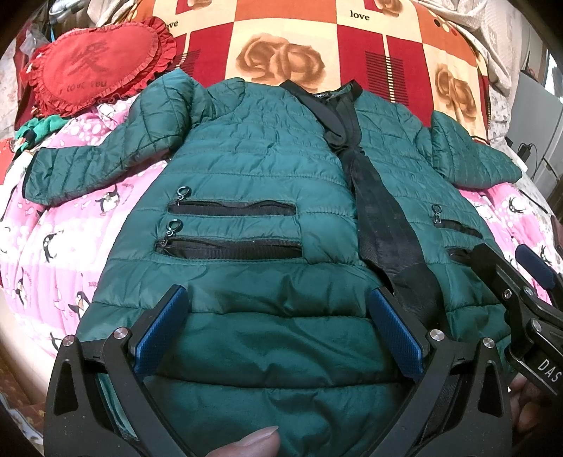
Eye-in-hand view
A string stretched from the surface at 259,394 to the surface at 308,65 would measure fifty-six centimetres.
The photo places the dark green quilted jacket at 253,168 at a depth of twenty-one centimetres.
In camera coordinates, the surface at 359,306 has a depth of eleven centimetres.
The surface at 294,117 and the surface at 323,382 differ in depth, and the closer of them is the surface at 323,382.
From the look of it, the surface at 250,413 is seven centimetres from the camera.
